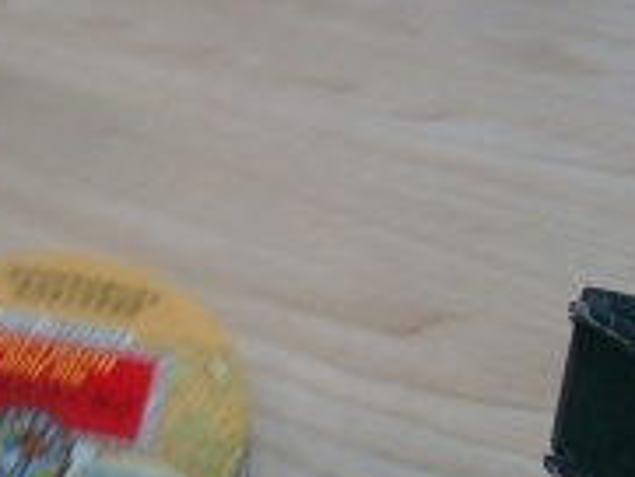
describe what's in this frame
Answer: A blurry view of a pale wood-grain surface with part of a round yellow item with a red label at the lower left and a dark, blocky object at the right edge.
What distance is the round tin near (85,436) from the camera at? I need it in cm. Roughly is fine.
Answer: 11 centimetres
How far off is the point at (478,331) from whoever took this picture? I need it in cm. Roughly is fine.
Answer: 19 centimetres
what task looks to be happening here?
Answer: It isn't clear from this frame, though the gripper may be moving near the round yellow item.
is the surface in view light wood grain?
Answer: Yes, it's a pale surface with wood grain.
